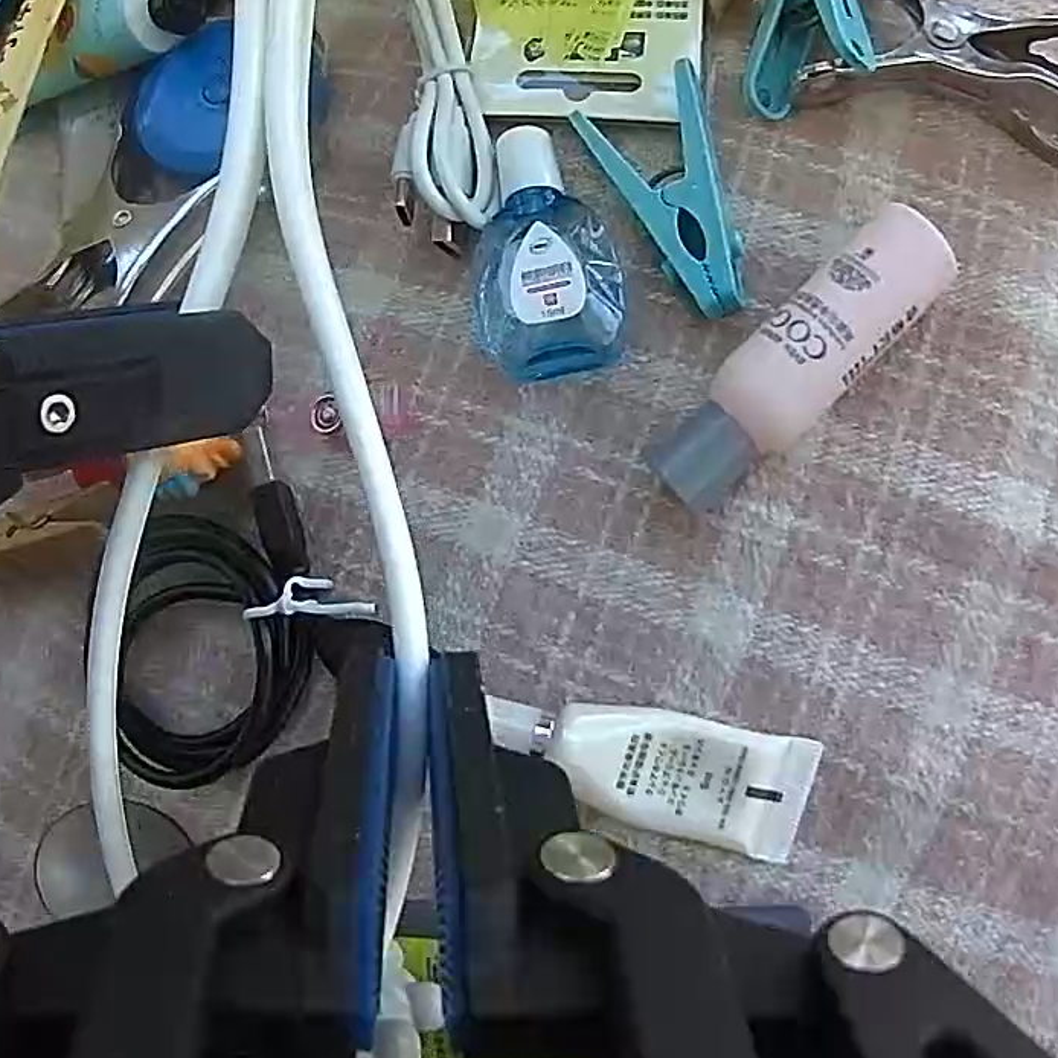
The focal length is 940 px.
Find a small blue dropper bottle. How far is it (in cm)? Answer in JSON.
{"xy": [546, 264], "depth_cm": 18.0}
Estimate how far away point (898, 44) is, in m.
0.18
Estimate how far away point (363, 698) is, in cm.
10.7
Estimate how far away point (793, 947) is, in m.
0.07
